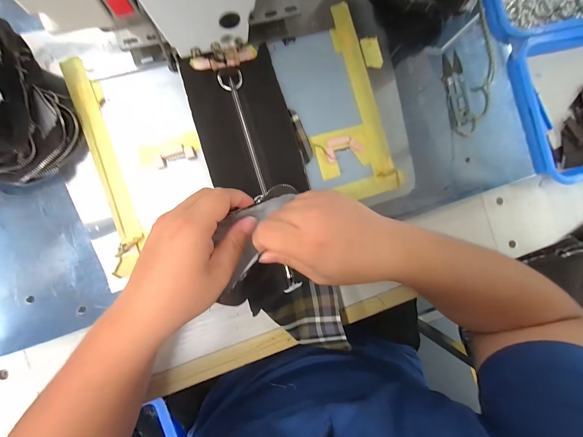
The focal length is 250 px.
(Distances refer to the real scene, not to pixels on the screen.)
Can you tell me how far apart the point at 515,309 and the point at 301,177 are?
277 millimetres

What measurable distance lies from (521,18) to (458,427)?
1.827ft

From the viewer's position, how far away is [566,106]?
0.393 metres

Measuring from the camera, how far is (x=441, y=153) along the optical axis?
1.160 ft

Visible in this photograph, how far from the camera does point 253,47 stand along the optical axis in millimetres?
311

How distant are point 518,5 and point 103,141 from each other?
0.626 metres

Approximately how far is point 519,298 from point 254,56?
0.415 m

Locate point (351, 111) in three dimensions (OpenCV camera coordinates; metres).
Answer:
(0.078, -0.140, 0.323)

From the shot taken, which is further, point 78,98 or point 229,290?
point 78,98

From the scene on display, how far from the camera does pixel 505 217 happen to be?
37.9 centimetres

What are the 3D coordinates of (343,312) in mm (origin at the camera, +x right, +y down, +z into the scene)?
(72, 129, 340)

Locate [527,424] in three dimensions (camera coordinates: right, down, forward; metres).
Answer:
(0.189, 0.166, 0.198)

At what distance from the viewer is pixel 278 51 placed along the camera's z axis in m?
0.317

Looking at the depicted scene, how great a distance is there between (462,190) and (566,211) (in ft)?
0.663

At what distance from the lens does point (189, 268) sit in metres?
0.196

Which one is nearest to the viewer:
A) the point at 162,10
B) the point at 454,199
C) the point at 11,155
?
the point at 162,10

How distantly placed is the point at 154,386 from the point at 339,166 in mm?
359

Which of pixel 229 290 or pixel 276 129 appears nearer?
pixel 229 290

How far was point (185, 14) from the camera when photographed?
18.7 cm

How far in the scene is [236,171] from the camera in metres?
0.307

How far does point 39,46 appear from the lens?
28.2 centimetres

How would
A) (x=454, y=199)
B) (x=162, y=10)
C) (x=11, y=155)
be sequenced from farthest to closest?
(x=454, y=199) > (x=11, y=155) > (x=162, y=10)

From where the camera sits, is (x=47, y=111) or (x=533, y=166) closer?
(x=47, y=111)
